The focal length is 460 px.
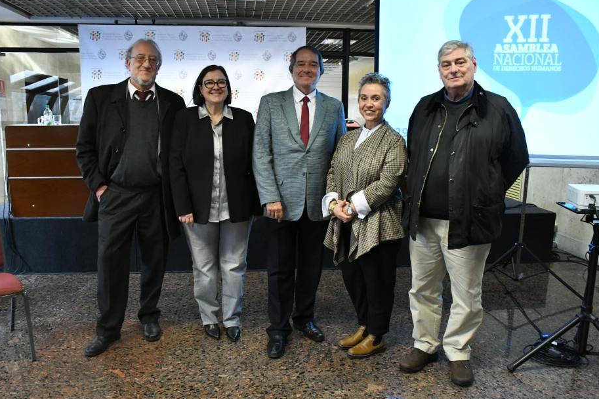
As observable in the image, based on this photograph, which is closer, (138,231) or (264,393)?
(264,393)

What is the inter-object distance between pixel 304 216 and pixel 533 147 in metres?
1.75

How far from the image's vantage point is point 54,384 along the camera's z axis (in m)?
2.22

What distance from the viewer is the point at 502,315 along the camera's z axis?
310 cm

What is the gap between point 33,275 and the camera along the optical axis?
150 inches

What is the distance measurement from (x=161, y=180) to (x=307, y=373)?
4.21 ft

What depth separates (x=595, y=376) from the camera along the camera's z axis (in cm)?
233

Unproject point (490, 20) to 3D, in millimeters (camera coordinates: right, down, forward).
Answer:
(1280, -1203, 3088)

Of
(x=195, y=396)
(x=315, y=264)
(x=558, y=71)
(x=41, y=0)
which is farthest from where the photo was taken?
(x=41, y=0)

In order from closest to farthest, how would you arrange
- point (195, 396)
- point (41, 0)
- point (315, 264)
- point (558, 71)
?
point (195, 396) < point (315, 264) < point (558, 71) < point (41, 0)

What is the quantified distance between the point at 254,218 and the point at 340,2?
413 centimetres

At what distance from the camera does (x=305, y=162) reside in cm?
242

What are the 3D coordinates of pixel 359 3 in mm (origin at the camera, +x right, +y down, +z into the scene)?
(755, -2476, 5813)

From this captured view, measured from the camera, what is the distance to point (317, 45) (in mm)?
7100

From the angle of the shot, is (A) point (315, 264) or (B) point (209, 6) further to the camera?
(B) point (209, 6)

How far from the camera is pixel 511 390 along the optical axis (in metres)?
2.19

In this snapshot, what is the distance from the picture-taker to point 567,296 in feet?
11.4

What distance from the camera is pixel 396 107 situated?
10.8 feet

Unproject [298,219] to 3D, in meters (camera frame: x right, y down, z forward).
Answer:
(0.00, 0.11, 2.45)

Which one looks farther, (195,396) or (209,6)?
(209,6)

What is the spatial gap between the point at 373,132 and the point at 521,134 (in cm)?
67

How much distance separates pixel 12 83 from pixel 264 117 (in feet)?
19.2

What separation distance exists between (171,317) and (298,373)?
109 centimetres
